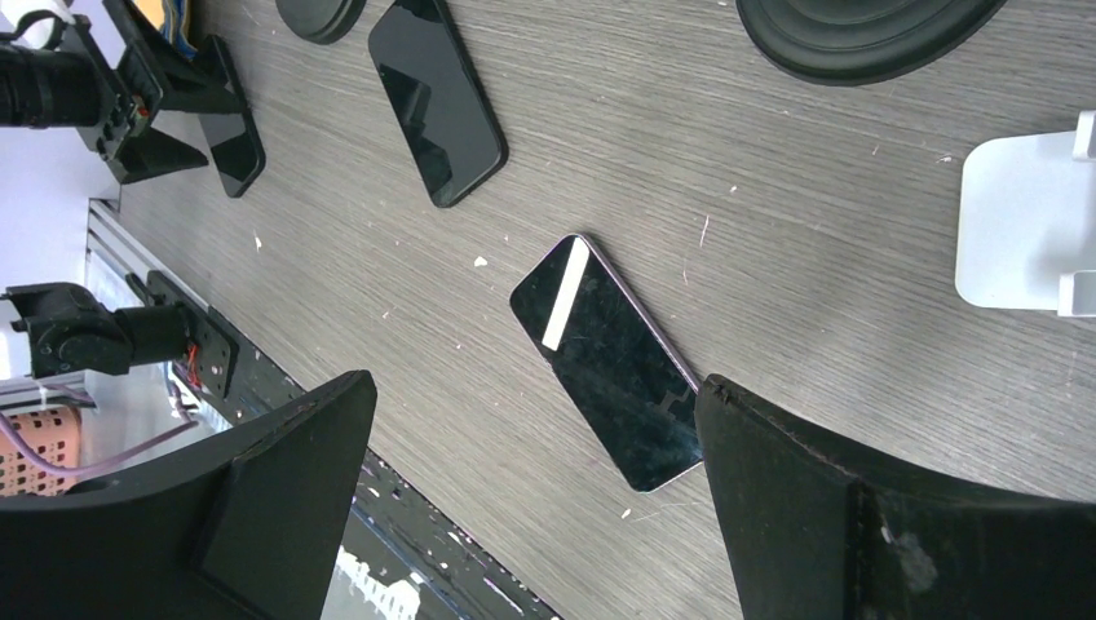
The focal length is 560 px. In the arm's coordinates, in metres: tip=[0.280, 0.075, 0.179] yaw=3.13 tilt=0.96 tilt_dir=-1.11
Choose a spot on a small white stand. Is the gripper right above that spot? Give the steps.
Small white stand: at (1025, 258)
Where the gripper would land: (714, 334)
Offset right in the image: about 0.124 m
Offset up in the image: about 0.036 m
Image right, in the arm's axes = (cos(yaw), sin(yaw)) = (cos(3.13), sin(3.13)) = (-1.000, 0.012)
Image up, in the arm's axes = (-sin(yaw), cos(yaw)) = (-0.012, -1.000)
Move = offset right * image right + offset up * image up = 0.124 * (-1.000, 0.012) + 0.036 * (-0.012, -1.000) = (-0.124, -0.035) m
Target = tip + move = (0.280, 0.075) + (-0.124, -0.035) = (0.156, 0.040) m
Distance to move = sqrt((-0.124)^2 + (-0.035)^2) = 0.129 m
Lined up (within 0.02 m)? 0.129 >= 0.02, so no
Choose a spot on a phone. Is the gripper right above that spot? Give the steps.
Phone: at (626, 377)
Where the gripper would land: (714, 334)
Offset right in the image: about -0.049 m
Offset up in the image: about -0.027 m
Image right, in the arm's axes = (cos(yaw), sin(yaw)) = (cos(3.13), sin(3.13)) = (-1.000, 0.012)
Image up, in the arm's axes = (-sin(yaw), cos(yaw)) = (-0.012, -1.000)
Move = offset right * image right + offset up * image up = -0.049 * (-1.000, 0.012) + (-0.027) * (-0.012, -1.000) = (0.049, 0.026) m
Target = tip + move = (0.280, 0.075) + (0.049, 0.026) = (0.329, 0.101) m
Distance to move = sqrt(0.049^2 + 0.026^2) = 0.055 m
Lined up (within 0.02 m)? 0.055 >= 0.02, so no
